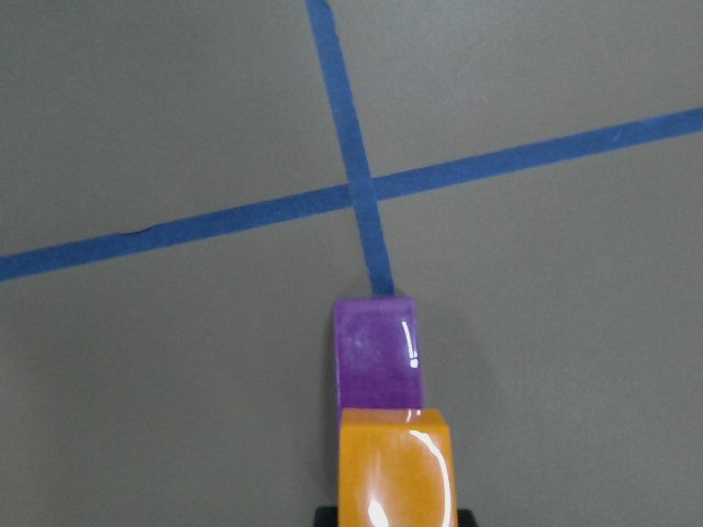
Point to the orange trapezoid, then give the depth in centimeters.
(394,467), 15 centimeters

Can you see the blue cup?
No

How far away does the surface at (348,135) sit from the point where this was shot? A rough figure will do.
Roughly 21 centimeters

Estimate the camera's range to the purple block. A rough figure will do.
Roughly 19 centimeters

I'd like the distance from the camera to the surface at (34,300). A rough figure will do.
Roughly 21 centimeters

